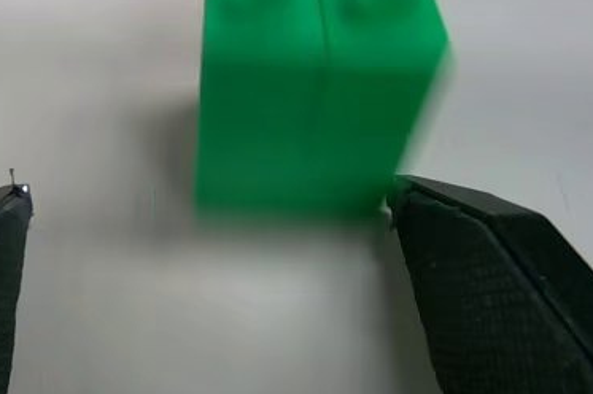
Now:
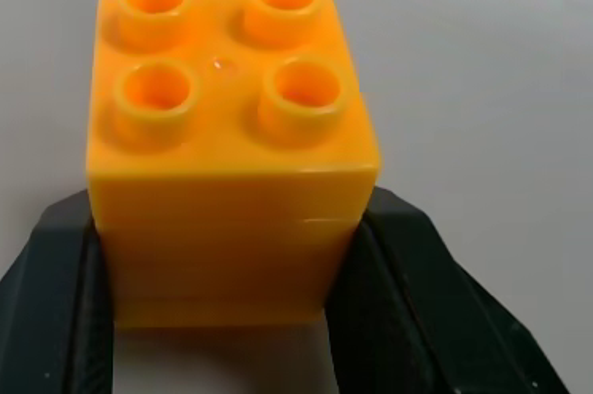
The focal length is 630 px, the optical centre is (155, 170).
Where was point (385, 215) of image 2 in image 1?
on the gripper
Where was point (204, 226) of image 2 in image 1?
moved
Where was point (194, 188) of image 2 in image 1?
moved
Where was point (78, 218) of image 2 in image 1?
on the gripper
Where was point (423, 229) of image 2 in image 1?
on the gripper
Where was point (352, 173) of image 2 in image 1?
moved
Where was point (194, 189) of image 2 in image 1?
moved
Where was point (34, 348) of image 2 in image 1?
on the gripper
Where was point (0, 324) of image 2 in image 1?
on the gripper
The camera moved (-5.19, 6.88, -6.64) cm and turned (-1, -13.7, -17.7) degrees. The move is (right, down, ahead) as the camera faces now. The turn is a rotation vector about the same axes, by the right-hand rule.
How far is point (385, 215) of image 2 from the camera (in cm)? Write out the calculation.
Match in image 1: it moves with the camera, so can't triangulate
Depth by eye ~ 7.7 cm
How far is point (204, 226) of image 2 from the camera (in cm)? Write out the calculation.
Match in image 1: it moved, so can't triangulate
Depth by eye ~ 7.5 cm
